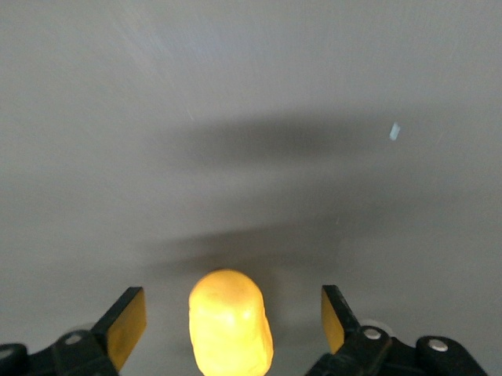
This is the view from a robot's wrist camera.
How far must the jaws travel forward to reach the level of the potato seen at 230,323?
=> 3.0 cm
